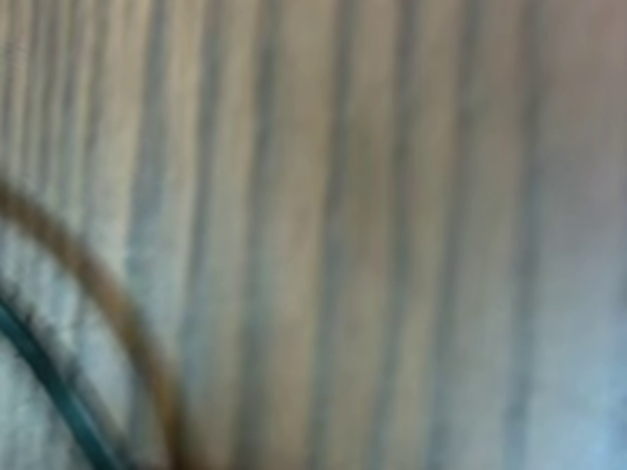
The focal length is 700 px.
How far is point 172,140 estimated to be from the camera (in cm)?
10.0

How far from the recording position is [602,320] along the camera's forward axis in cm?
10.1

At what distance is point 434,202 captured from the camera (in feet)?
0.332

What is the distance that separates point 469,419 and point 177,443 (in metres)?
0.040

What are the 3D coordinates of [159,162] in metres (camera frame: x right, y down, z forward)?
(-0.022, -0.011, 0.099)

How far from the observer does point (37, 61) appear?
0.099 meters

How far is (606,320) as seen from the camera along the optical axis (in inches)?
3.99

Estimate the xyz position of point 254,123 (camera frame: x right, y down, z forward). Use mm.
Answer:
(-9, -16, 100)

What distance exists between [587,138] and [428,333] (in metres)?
0.033

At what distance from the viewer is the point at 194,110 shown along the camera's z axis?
0.328ft

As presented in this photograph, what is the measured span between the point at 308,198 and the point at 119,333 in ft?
0.109

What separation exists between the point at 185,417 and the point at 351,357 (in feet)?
0.082

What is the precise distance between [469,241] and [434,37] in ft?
0.093

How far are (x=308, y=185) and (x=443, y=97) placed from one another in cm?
2.2

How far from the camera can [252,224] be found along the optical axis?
0.326ft

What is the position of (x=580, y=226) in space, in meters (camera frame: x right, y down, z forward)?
(0.034, -0.001, 0.102)

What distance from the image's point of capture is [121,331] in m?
0.098

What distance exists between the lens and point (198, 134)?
10.0cm
